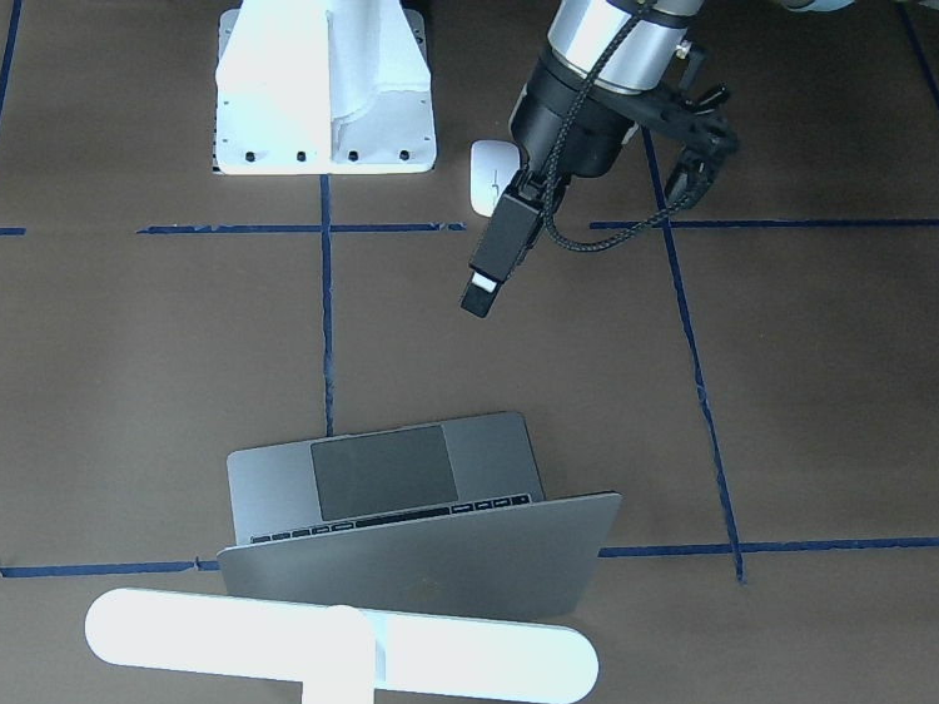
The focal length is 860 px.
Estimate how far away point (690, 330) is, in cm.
96.5
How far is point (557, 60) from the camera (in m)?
0.52
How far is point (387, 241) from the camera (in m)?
1.00
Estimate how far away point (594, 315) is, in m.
0.97
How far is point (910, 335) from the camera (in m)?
0.97
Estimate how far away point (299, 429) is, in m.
0.89
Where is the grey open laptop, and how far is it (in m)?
(460, 524), 0.641 m
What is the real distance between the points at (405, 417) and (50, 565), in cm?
37.6
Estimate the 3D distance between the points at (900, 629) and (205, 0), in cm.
110.3
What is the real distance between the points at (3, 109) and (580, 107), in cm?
82.1
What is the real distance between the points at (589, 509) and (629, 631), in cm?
21.8
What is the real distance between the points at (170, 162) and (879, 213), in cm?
85.1
